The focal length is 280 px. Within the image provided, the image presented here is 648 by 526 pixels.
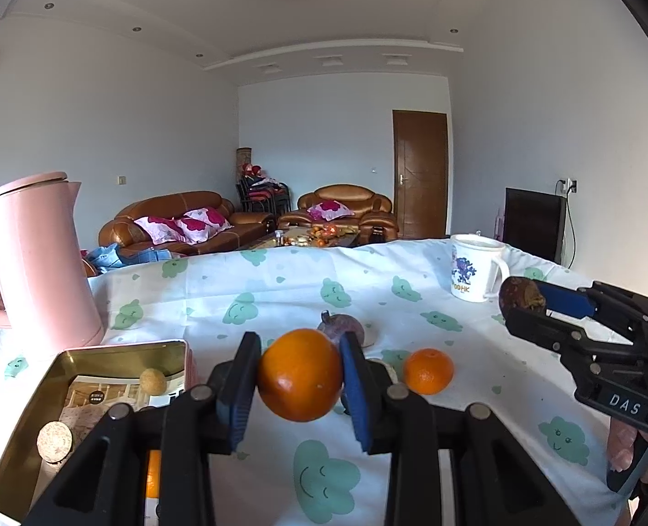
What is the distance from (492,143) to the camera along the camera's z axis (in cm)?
248.2

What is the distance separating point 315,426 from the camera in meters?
0.194

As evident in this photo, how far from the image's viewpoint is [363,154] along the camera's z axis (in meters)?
4.163

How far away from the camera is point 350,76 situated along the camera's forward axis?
12.570 feet

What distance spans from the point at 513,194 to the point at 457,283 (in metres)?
1.745

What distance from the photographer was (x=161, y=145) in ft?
8.923

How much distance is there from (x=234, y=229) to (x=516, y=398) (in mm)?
3171

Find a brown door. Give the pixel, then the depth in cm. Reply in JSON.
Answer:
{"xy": [419, 172], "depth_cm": 410.4}

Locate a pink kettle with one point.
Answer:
(40,257)

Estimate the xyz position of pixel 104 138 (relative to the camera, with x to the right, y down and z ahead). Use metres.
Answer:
(-2.123, -1.269, 1.908)

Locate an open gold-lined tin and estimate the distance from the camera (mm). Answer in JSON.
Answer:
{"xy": [79, 358], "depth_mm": 187}

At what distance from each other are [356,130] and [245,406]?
4575mm

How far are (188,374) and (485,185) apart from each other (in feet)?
11.353

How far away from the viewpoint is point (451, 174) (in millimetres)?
4001

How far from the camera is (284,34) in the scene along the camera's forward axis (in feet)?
8.779

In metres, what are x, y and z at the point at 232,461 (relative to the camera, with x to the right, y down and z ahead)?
(-0.062, 0.142, 0.154)

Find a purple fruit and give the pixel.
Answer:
(344, 327)

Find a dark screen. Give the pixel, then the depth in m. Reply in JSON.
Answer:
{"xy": [534, 222], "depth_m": 1.370}

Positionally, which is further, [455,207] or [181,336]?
[455,207]

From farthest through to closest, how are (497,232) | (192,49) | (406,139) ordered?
(406,139), (192,49), (497,232)

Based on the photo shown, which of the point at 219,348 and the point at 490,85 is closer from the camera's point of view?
the point at 219,348

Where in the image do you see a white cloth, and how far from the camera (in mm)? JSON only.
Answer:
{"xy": [399, 249], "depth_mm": 514}

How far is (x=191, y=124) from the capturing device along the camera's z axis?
10.454 feet
